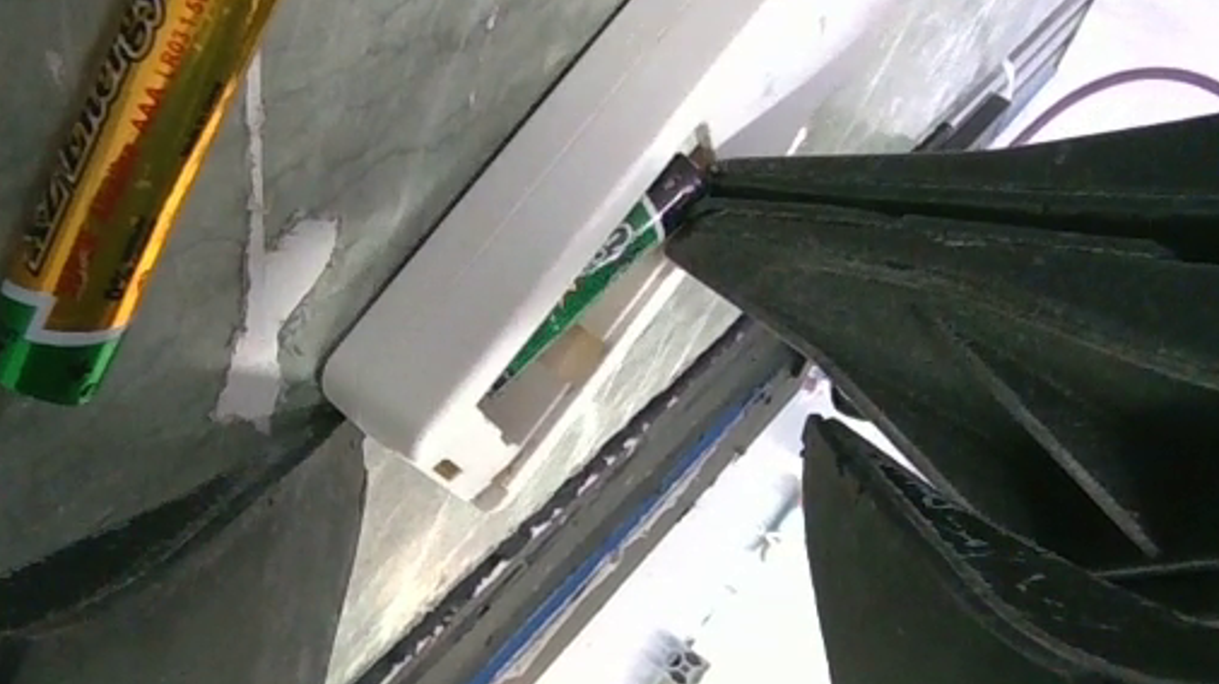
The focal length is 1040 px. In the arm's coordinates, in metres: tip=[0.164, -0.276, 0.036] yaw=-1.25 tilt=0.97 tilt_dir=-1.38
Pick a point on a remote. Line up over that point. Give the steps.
Remote: at (639, 164)
Where the gripper would land: (522, 397)
Gap right in the picture ≈ 0.028 m
Gap up in the picture ≈ 0.027 m
Picture right, in the arm's axes = (cos(yaw), sin(yaw)) = (cos(-1.25), sin(-1.25)) = (0.315, -0.949)
Picture up, in the arm's axes = (-sin(yaw), cos(yaw)) = (0.949, 0.315)
Move = gap right × picture right + gap up × picture up = 0.028 × (0.315, -0.949) + 0.027 × (0.949, 0.315) = (0.034, -0.018) m
Target = tip + move = (0.164, -0.276) + (0.034, -0.018) = (0.198, -0.294) m
Distance to move = √(0.034² + (-0.018)²) = 0.038 m
Lined up before the move (within 0.02 m)? 0.038 ≥ 0.02, so no
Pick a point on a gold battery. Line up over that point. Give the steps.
Gold battery: at (133, 138)
Where the gripper would land: (522, 397)
Gap right in the picture ≈ -0.028 m
Gap up in the picture ≈ 0.075 m
Picture right, in the arm's axes = (cos(yaw), sin(yaw)) = (cos(-1.25), sin(-1.25)) = (0.315, -0.949)
Picture up, in the arm's axes = (-sin(yaw), cos(yaw)) = (0.949, 0.315)
Move = gap right × picture right + gap up × picture up = -0.028 × (0.315, -0.949) + 0.075 × (0.949, 0.315) = (0.062, 0.050) m
Target = tip + move = (0.164, -0.276) + (0.062, 0.050) = (0.226, -0.226) m
Distance to move = √(0.062² + 0.050²) = 0.080 m
Lined up before the move (within 0.02 m)? 0.080 ≥ 0.02, so no
